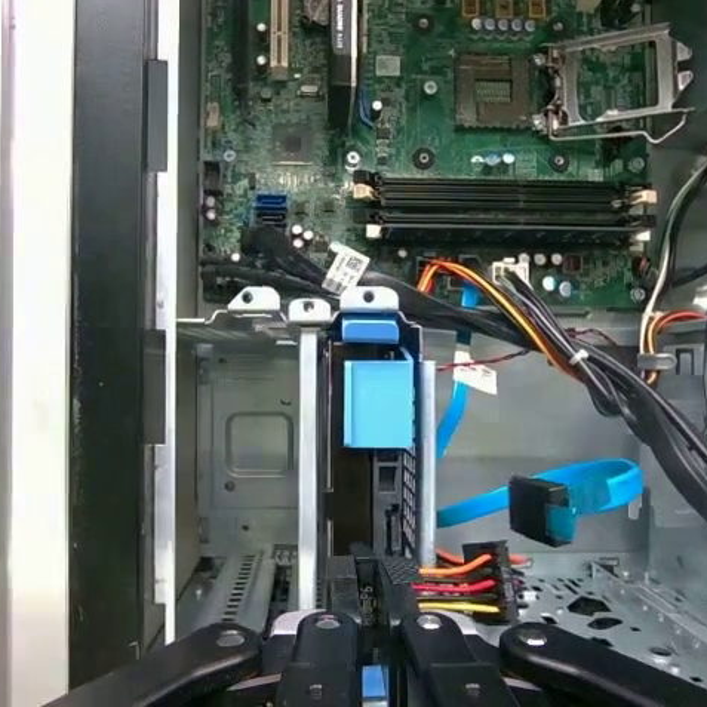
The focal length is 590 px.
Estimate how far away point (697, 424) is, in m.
0.26
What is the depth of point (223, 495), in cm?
32.6
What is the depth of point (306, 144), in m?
0.32
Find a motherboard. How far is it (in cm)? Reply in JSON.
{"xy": [371, 122], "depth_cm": 31.7}
